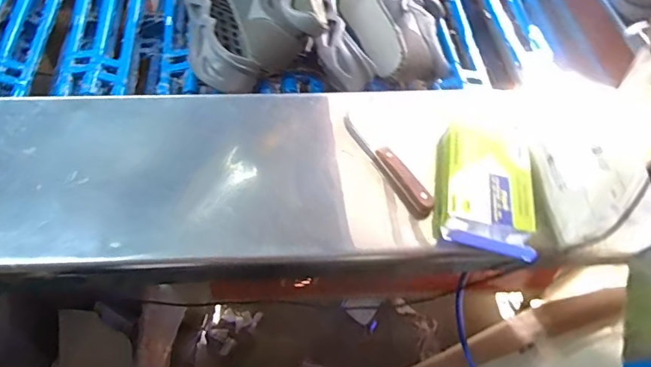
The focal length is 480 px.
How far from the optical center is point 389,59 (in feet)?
2.334

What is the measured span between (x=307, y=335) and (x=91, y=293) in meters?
0.535

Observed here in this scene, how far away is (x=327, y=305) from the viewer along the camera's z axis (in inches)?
47.98

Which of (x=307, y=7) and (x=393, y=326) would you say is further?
(x=393, y=326)

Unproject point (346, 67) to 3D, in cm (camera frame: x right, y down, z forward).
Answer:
(2.7, -15.9, 66.3)

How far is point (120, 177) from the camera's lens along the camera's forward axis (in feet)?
1.765

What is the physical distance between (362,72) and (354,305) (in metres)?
0.697

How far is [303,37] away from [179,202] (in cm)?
27.6

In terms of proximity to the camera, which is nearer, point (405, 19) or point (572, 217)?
point (572, 217)

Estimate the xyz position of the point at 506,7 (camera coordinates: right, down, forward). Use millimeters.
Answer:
(319, -314, 883)

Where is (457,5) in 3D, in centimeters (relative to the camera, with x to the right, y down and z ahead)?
(23.4, -32.0, 87.9)

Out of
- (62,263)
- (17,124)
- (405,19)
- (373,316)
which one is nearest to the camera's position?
(62,263)

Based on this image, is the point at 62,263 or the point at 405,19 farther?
the point at 405,19

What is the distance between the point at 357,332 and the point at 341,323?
0.042 m

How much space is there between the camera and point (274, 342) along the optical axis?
1.215 metres

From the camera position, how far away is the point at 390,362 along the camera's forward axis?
1.164 metres

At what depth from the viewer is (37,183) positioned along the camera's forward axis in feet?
1.699

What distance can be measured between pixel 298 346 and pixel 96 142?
82.2cm

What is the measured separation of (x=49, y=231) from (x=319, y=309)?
0.817 metres

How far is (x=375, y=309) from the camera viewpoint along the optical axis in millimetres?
1204

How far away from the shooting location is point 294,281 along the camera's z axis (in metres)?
1.002

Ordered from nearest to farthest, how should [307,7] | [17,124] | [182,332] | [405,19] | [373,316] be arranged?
[17,124] < [307,7] < [405,19] < [182,332] < [373,316]

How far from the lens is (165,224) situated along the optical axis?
1.738 ft
